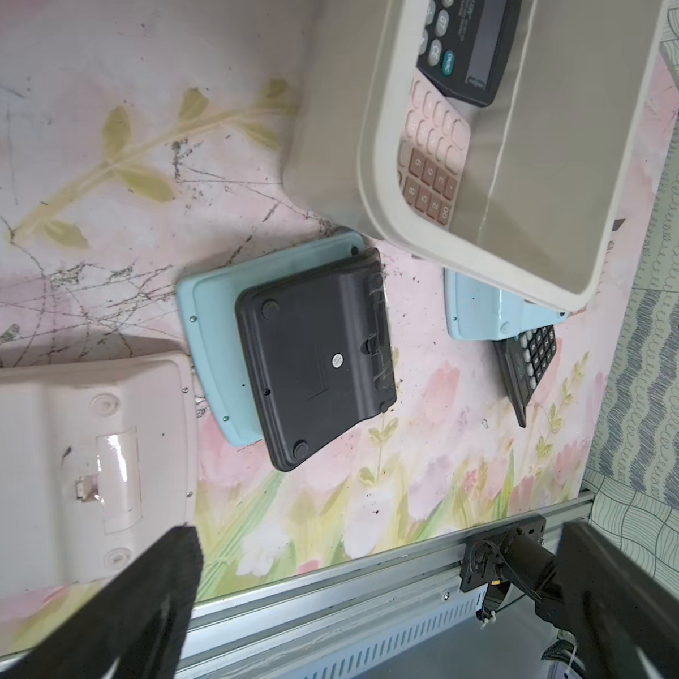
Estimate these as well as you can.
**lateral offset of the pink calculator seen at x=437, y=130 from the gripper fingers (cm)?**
Right: 5 centimetres

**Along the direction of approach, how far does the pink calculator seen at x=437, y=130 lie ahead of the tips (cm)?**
29 centimetres

